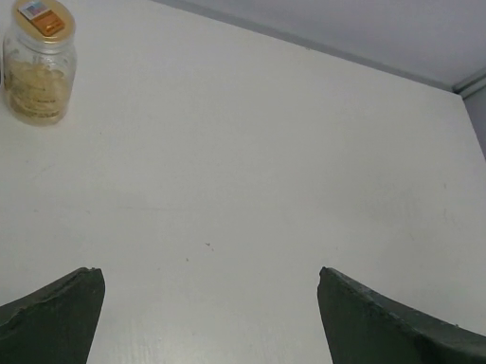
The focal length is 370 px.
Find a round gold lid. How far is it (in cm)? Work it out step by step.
Pixel: (31, 14)
Edges: (16, 22), (74, 22)
Apparent size = 74 - 16 = 58 px
True size: about 3.6 cm
Distance = focal length * true size / apparent size = 370 * 3.6 / 58 = 23.0 cm
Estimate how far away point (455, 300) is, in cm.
51.3
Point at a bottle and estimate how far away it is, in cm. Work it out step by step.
Pixel: (40, 56)
Edges: (4, 62), (76, 62)
Apparent size = 76 - 4 = 72 px
True size: about 4.9 cm
Distance = focal length * true size / apparent size = 370 * 4.9 / 72 = 25.2 cm
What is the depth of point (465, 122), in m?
0.693
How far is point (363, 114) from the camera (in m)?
0.547
